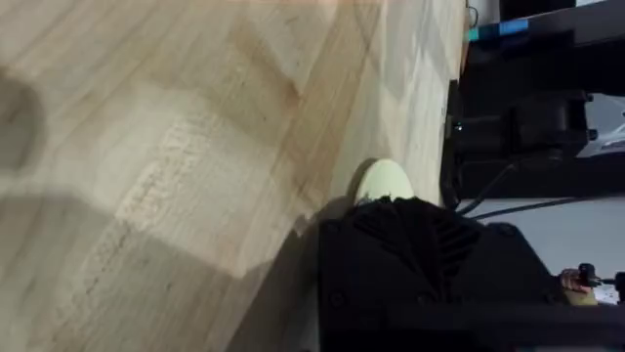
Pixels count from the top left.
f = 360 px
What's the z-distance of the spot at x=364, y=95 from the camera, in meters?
Roughly 0.235 meters.
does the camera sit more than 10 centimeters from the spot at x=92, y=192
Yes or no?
No.
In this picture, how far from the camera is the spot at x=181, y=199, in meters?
0.105 meters or so.
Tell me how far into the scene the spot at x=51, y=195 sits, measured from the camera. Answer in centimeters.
Maybe 7.6 centimeters.
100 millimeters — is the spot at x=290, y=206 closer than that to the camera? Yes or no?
No.
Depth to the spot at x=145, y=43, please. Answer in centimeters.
Somewhere near 9.6 centimeters.
